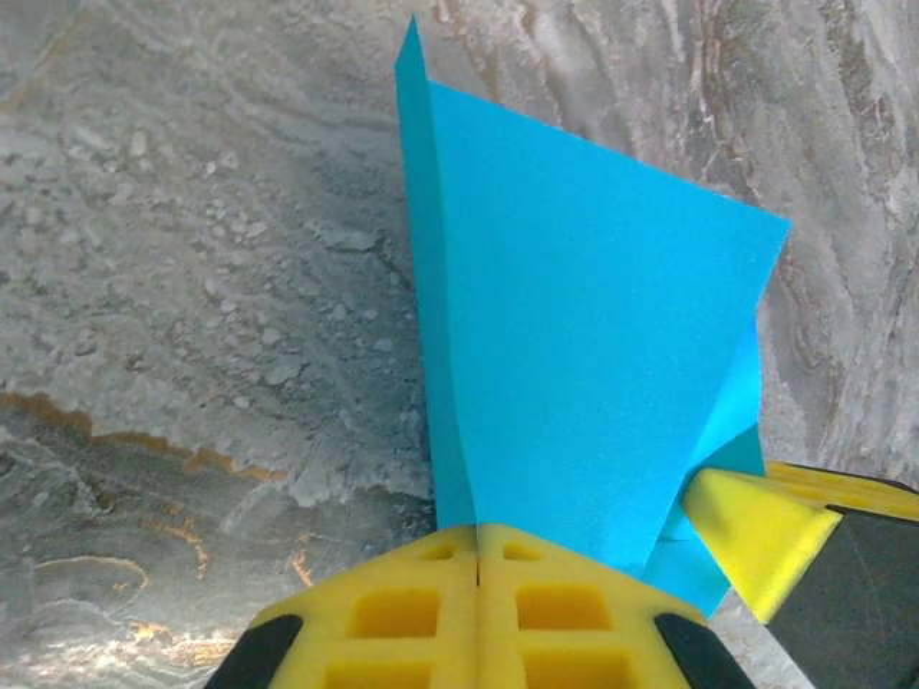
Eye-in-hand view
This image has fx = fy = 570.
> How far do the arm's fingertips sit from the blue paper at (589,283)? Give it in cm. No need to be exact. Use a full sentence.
Right now, the blue paper at (589,283) is 6 cm from the gripper tips.
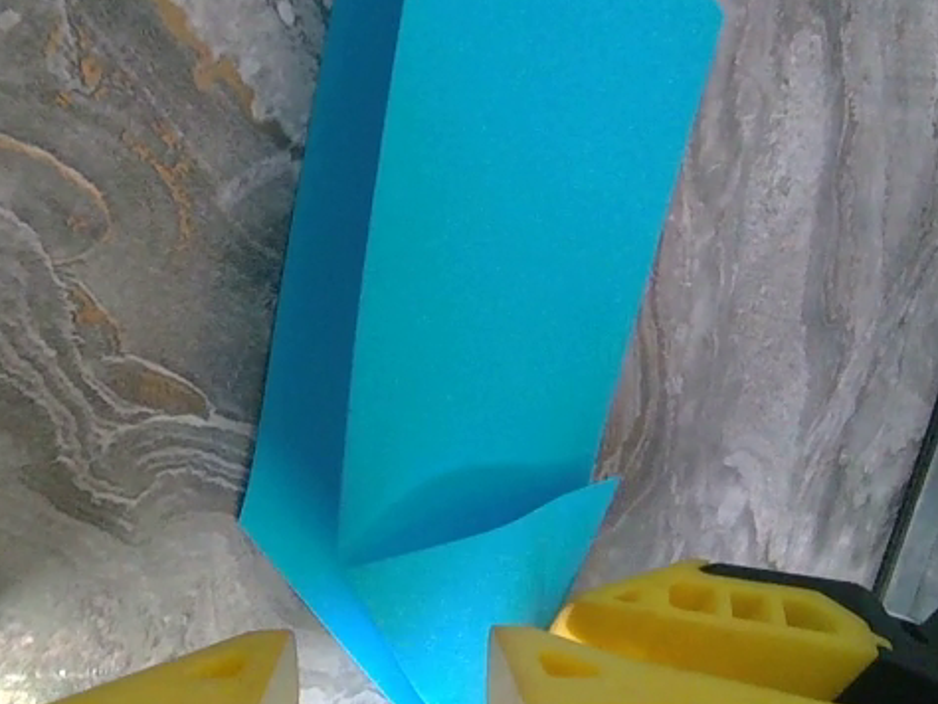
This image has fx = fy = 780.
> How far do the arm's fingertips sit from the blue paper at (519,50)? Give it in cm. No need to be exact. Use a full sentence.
Right now, the blue paper at (519,50) is 9 cm from the gripper tips.
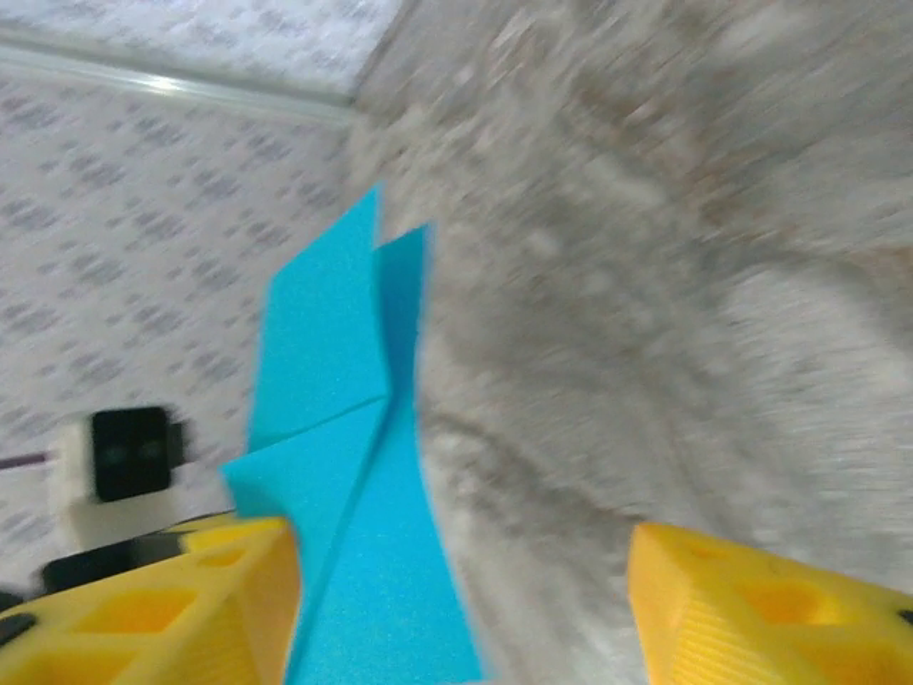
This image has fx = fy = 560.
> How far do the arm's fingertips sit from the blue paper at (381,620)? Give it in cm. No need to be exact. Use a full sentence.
Right now, the blue paper at (381,620) is 11 cm from the gripper tips.
